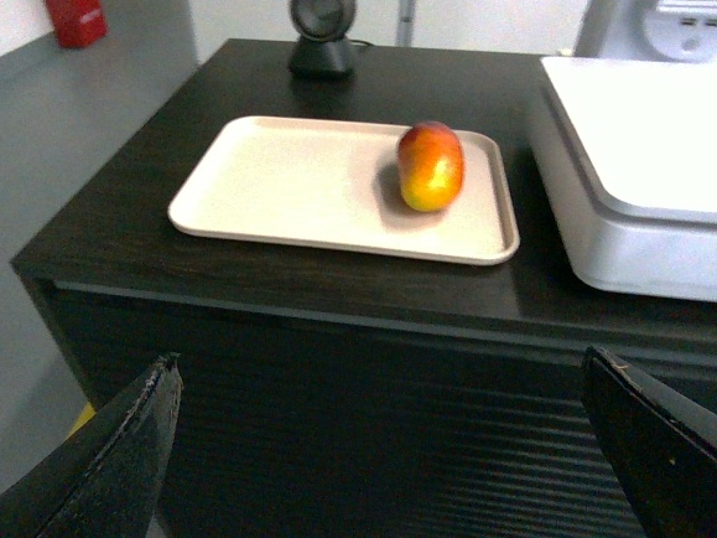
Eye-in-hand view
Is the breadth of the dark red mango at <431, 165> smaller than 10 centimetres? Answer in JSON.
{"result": true}

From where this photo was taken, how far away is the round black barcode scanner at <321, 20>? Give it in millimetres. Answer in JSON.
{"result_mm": 680}

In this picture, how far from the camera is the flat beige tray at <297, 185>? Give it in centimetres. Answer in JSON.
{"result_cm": 49}

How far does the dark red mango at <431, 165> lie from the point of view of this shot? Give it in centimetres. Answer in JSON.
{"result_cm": 43}

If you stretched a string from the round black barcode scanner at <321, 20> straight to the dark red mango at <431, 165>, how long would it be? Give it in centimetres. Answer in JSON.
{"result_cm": 36}

